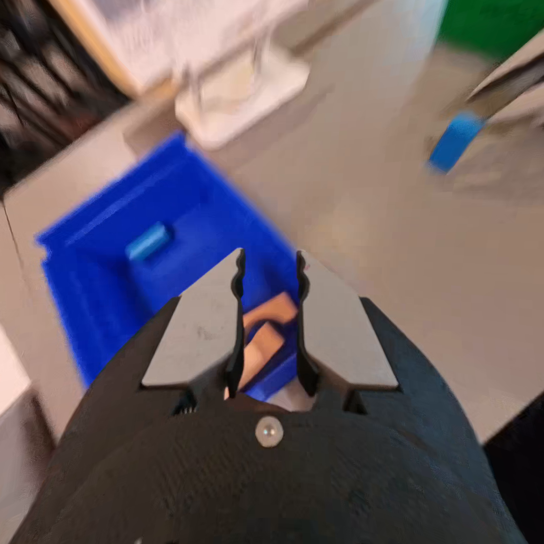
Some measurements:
[request] What distance is the blue bin at (97, 279) from the camera at (inches)? Answer in JSON.
[reply] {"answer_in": 11.6}
[request] Please report the distance between the lens and point (68, 391). Measure in inches. Answer in JSON.
[reply] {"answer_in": 12.1}
[request] Can you tell if point (95, 284) is more than 30 inches away from the camera? Answer in JSON.
[reply] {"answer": false}
[request] What is the distance between the camera and point (25, 467) (inches)? Answer in JSON.
[reply] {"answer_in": 11.0}
[request] distance from camera to point (440, 110) (inches)? Answer in JSON.
[reply] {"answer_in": 13.1}
[request] How far are the blue bin at (97, 279) and point (95, 284) from each other (inches)? Answer in JSON.
[reply] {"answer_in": 0.4}
[request] Is point (0, 535) further away from the camera than point (228, 280)? Answer in JSON.
[reply] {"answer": true}
